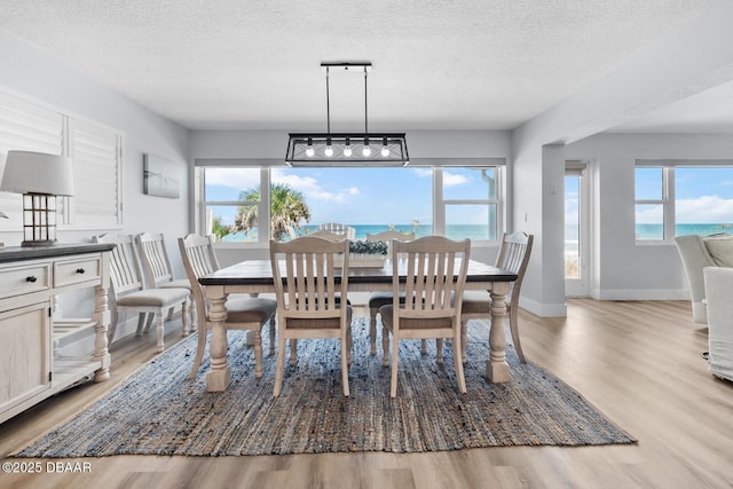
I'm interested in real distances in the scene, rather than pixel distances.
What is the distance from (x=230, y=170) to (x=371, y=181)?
42.3ft

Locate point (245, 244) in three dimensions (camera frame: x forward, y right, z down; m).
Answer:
(5.59, -1.65, 0.00)

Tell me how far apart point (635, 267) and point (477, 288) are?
14.5ft

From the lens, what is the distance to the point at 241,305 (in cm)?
286

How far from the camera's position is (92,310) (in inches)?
140

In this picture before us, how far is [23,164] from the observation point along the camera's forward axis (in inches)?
91.0

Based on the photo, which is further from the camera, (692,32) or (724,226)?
(724,226)

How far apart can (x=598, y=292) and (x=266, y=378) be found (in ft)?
16.5

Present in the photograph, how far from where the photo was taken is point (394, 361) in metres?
2.45

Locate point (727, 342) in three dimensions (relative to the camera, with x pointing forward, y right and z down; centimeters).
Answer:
(272, 239, 65)

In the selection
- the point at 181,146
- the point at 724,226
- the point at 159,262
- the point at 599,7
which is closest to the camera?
the point at 599,7

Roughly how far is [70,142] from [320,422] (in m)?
2.97

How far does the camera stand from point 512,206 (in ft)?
18.4

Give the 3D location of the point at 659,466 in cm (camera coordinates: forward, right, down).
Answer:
(175, 125, 95)

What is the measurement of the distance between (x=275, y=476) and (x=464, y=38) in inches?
111

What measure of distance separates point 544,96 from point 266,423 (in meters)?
3.88

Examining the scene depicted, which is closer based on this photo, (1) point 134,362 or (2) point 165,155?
(1) point 134,362

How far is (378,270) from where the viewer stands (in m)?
2.95

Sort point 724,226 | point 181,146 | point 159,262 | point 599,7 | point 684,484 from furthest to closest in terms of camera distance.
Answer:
point 724,226 > point 181,146 > point 159,262 > point 599,7 > point 684,484

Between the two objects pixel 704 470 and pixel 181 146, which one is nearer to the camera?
pixel 704 470

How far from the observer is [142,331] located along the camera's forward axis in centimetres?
404

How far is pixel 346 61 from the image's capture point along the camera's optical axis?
3195 mm

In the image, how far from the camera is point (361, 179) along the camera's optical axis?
60.4 ft
